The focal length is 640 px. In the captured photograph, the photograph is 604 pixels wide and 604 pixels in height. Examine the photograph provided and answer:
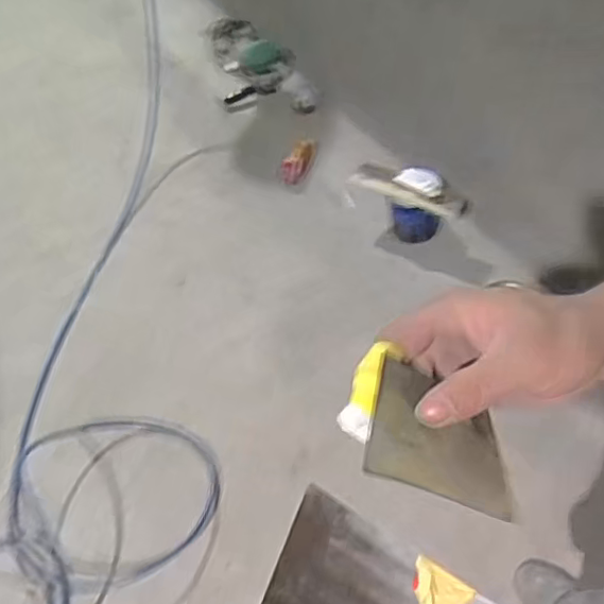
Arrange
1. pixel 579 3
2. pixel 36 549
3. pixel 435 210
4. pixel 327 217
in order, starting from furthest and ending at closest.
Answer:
pixel 327 217
pixel 435 210
pixel 36 549
pixel 579 3

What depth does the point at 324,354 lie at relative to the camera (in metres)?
1.698

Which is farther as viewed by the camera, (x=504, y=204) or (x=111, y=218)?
(x=111, y=218)

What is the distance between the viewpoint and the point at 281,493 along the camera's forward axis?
137.7 cm

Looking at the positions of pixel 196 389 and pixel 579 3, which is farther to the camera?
pixel 196 389

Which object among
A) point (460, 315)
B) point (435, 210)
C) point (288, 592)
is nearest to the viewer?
point (288, 592)

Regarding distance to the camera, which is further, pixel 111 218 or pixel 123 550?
pixel 111 218

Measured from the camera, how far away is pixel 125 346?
1.644 meters

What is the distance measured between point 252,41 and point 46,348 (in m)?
1.342

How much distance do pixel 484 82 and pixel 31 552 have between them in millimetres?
1470

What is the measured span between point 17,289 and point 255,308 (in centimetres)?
73.0

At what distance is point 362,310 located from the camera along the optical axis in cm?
177.9

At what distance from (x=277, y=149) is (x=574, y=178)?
2.955ft

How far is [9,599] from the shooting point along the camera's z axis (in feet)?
4.371

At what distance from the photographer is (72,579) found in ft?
4.338

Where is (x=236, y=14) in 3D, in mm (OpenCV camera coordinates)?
(-256, -1143, 2641)

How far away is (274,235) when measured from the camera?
189.2cm

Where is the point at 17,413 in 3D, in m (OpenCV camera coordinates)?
(-0.737, 0.293, 1.703)

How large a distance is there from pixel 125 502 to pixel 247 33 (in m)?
1.780

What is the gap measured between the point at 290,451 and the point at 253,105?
52.55 inches

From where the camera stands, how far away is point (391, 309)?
1.698 metres

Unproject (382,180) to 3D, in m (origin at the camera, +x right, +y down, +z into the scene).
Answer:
(0.232, -0.341, 1.826)

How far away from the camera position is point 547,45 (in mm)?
1331
